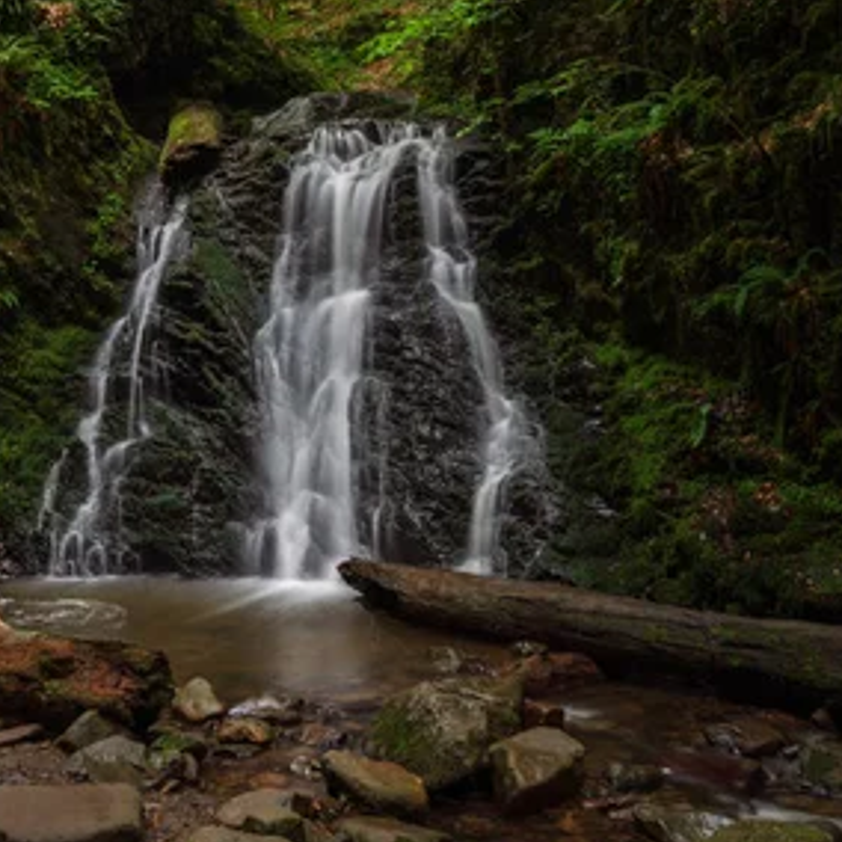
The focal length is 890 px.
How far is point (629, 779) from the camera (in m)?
4.363
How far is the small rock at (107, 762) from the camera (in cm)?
399.7
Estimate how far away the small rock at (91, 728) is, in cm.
427.0
